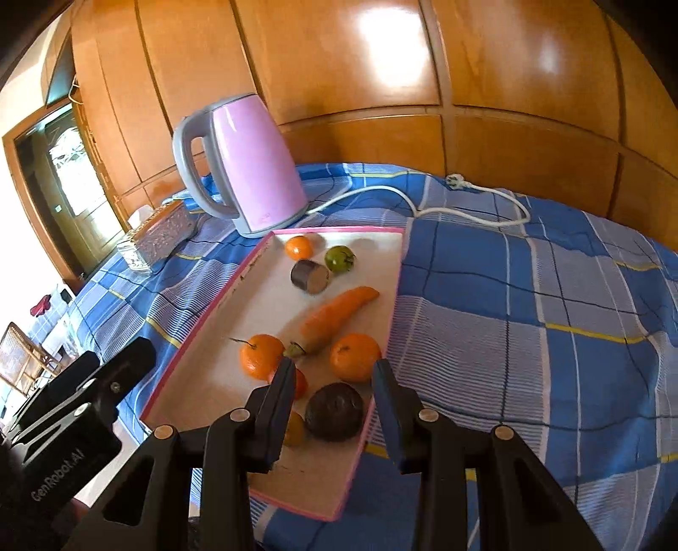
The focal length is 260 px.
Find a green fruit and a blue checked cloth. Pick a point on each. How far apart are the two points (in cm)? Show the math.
Green fruit: pixel (340, 259), depth ≈ 28.9 cm
Blue checked cloth: pixel (545, 328), depth ≈ 19.5 cm
Gap across the image ≈ 21.6 cm
Depth gap = 28.9 - 19.5 = 9.4 cm
Straight-line distance = sqrt(gap across the image^2 + depth gap^2) = sqrt(21.6^2 + 9.4^2) = 23.6 cm
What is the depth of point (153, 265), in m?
0.45
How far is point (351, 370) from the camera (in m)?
0.18
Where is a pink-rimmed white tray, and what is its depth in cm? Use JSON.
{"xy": [203, 381], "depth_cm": 22.3}
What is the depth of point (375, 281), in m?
0.28
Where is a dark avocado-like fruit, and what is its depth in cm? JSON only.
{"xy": [335, 410], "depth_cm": 16.3}
